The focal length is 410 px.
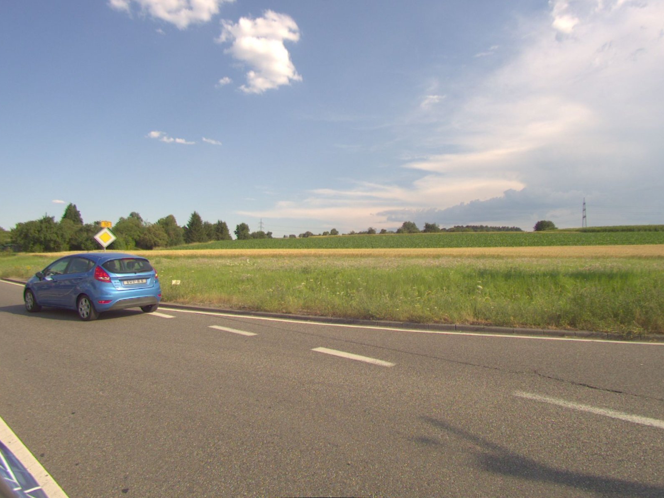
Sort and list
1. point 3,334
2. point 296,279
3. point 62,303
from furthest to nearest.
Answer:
point 296,279
point 62,303
point 3,334

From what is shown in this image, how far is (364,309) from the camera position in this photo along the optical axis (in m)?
8.53

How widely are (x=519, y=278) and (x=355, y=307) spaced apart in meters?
5.87

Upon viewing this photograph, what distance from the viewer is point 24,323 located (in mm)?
8578

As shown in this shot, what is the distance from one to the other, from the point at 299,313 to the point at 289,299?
63 centimetres

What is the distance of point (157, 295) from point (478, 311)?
264 inches

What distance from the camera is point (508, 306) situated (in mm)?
8558

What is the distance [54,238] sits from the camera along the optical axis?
72781 mm

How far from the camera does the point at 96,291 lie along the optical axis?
8.39 metres

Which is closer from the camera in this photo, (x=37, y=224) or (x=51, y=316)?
(x=51, y=316)

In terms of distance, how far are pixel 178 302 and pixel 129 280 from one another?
4.00 feet

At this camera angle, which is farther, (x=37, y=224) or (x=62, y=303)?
(x=37, y=224)

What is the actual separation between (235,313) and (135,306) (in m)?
2.29

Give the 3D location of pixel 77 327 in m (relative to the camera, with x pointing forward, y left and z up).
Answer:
(8.03, 4.97, -1.49)

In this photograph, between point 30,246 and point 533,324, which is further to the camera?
point 30,246

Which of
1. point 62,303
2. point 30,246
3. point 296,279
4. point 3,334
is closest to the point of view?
point 3,334

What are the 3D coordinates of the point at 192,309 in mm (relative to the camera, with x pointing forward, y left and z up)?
(10375, 3506, -1485)

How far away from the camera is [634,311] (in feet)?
26.1

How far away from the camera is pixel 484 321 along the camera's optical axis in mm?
8221

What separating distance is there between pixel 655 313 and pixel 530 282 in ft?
13.8

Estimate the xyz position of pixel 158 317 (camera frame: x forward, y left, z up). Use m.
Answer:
(9.32, 3.93, -1.50)

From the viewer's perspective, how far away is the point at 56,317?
928cm

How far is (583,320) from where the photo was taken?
7825 millimetres
